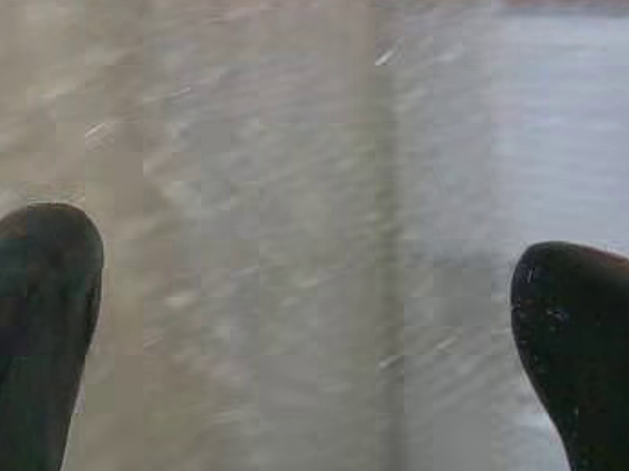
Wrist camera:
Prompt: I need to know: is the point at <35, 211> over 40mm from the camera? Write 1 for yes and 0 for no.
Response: 1

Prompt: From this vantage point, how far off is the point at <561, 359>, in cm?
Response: 9cm

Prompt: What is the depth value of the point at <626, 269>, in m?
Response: 0.09m

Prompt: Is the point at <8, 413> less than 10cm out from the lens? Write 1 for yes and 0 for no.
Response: 1

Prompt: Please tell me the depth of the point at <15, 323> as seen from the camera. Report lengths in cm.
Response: 7cm

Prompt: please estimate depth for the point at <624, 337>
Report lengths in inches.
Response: 3in

